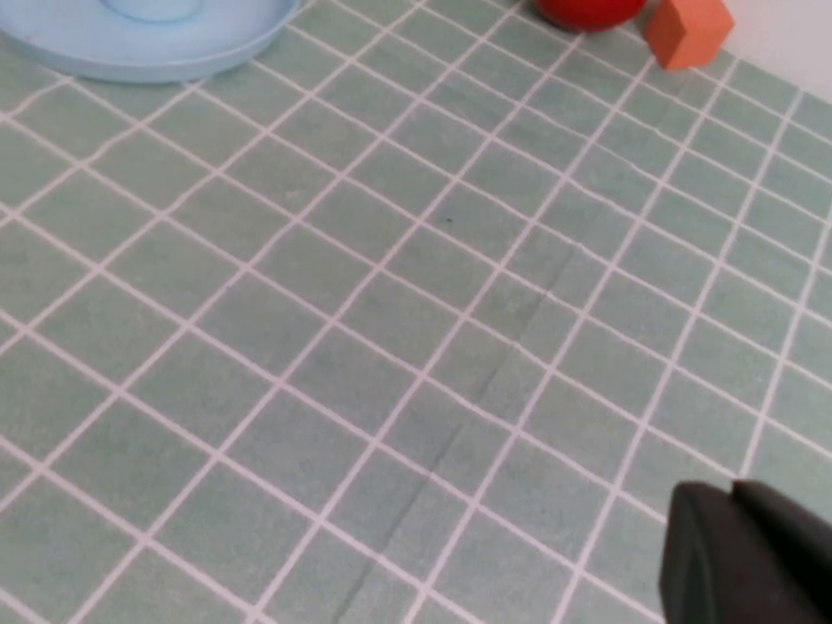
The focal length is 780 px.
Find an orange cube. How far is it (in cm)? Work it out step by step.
Location: (690, 27)
Opposite edges: (644, 35), (728, 35)
Apparent size = 728 − 644 = 84 px
Actual size ≈ 5.1 cm
Depth = focal length × actual size / apparent size = 780 × 5.1 / 84 = 47.4 cm
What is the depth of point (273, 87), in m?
0.418
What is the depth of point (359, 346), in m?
0.337
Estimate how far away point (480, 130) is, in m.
0.435
